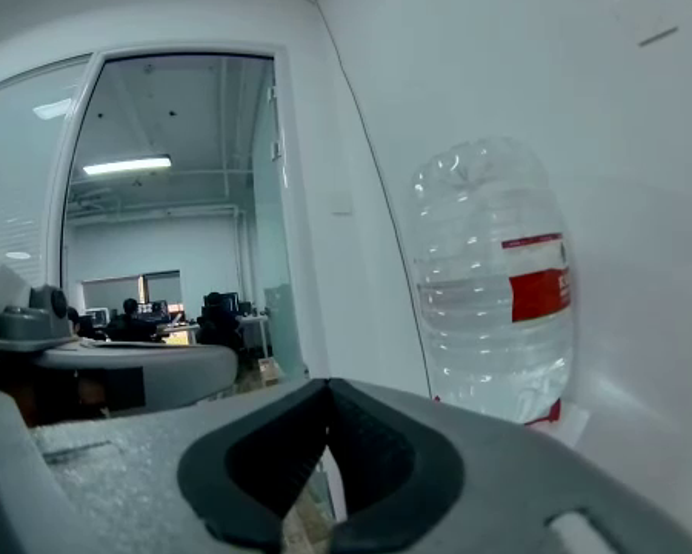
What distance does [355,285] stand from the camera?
0.92 m

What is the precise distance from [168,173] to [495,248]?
13.585 ft

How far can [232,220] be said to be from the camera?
3.87 metres

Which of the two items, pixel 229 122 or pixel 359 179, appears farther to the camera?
pixel 229 122

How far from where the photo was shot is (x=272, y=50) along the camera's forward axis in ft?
2.86

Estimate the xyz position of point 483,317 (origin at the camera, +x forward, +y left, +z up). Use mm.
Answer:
(284, -182, -55)

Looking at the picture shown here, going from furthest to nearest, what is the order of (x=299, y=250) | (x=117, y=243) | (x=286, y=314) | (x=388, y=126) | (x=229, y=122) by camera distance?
(x=117, y=243)
(x=229, y=122)
(x=286, y=314)
(x=299, y=250)
(x=388, y=126)

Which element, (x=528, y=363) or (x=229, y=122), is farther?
(x=229, y=122)

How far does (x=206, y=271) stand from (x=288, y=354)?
11.026 ft

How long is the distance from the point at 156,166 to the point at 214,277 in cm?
205.2

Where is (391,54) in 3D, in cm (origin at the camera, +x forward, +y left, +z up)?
(59.5, -17.0, 75.7)

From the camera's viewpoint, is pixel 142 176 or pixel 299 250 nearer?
pixel 299 250

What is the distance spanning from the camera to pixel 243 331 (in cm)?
357.2

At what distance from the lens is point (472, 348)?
11.75 inches

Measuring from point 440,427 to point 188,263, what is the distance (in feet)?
14.75

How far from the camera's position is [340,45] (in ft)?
2.74

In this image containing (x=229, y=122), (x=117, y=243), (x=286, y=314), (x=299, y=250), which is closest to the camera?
(x=299, y=250)

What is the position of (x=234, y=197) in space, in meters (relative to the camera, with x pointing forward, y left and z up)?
(3.754, 2.007, 1.420)

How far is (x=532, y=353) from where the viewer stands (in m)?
0.26

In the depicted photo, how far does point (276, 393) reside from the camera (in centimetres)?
9.0

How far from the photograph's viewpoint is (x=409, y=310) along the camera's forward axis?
28.99 inches

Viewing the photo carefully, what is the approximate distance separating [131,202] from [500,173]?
510.3cm

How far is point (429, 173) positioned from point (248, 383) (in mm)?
3162
